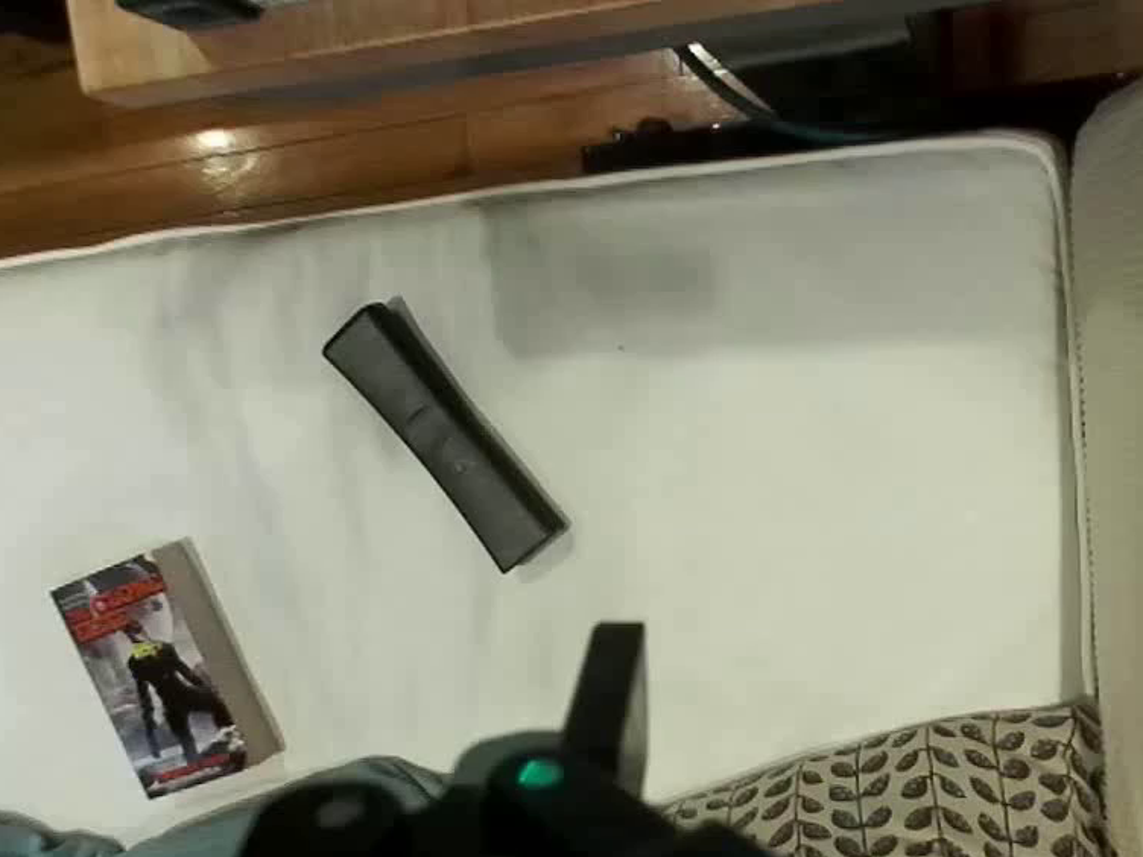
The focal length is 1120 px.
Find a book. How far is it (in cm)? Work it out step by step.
Pixel: (145, 620)
Edges: (118, 563), (216, 778)
Span in the image = sqrt((216 - 118)^2 + (778 - 563)^2) = 236 px
True span ≈ 17.2 cm
Depth = focal length * true span / span in the image = 1120 * 17.2 / 236 = 81.6 cm
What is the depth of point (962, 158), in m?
0.641
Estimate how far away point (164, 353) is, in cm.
80.2
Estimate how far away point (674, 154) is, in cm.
72.5
